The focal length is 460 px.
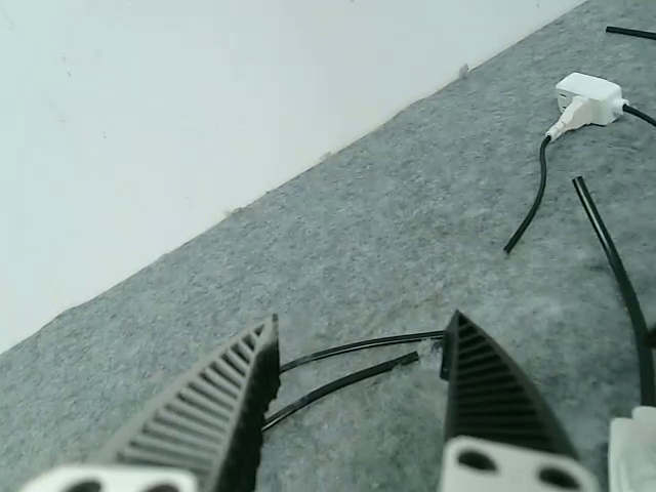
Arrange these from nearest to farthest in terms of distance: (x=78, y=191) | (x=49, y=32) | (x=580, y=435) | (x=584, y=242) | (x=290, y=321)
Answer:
(x=580, y=435), (x=584, y=242), (x=290, y=321), (x=49, y=32), (x=78, y=191)

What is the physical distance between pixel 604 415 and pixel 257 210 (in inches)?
13.62

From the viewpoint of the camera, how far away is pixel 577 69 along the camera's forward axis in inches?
17.62

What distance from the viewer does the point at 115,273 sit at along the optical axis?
0.46 m

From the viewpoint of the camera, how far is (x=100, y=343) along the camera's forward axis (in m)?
0.39

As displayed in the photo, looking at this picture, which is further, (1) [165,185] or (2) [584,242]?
(1) [165,185]

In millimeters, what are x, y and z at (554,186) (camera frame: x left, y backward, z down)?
(-163, -333, -43)

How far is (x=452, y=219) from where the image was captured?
345mm

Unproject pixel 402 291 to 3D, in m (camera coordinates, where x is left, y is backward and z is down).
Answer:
(-0.051, -0.307, 0.030)

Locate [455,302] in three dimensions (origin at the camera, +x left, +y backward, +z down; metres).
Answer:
(-0.079, -0.283, 0.035)

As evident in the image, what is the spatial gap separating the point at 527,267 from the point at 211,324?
8.95 inches

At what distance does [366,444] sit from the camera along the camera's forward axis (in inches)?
9.21

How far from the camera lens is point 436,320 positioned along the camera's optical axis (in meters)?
0.28

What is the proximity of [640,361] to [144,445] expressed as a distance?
22.3 cm

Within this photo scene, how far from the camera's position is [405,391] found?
24.9 cm

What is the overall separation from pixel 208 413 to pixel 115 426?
0.26 meters

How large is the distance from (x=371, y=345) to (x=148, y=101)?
293 mm

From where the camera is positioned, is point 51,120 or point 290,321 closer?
point 290,321

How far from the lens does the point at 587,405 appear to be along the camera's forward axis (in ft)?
0.69

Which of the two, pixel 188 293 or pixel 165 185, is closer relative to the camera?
pixel 188 293

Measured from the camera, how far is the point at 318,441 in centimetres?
24.6

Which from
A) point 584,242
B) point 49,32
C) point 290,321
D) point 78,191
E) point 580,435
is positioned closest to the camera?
point 580,435

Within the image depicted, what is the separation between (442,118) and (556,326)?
0.29 m
